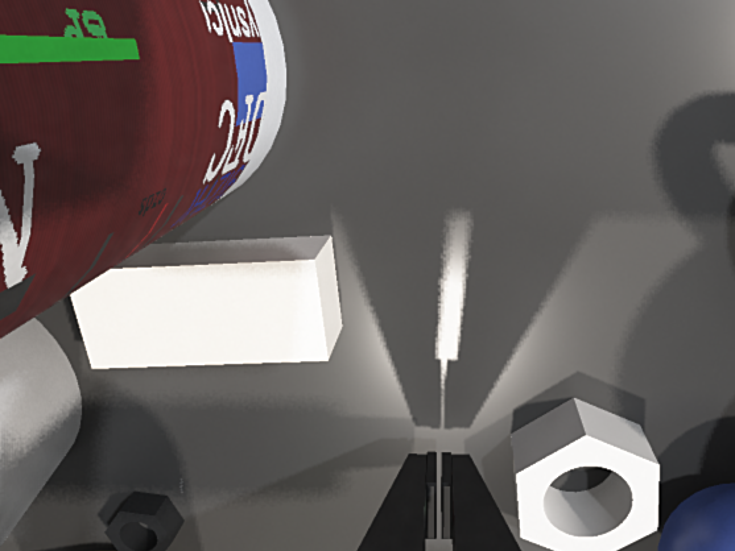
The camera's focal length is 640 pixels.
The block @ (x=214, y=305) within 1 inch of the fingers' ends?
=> No
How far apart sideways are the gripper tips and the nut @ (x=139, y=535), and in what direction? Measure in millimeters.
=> Left: 83 millimeters
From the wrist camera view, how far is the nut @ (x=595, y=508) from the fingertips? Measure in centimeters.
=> 4.4 centimeters
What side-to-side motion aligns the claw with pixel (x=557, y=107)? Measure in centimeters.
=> Right: 2.4 centimeters
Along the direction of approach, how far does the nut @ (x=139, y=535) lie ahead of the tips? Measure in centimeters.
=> 2.1 centimeters
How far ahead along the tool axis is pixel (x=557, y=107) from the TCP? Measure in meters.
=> 0.008 meters
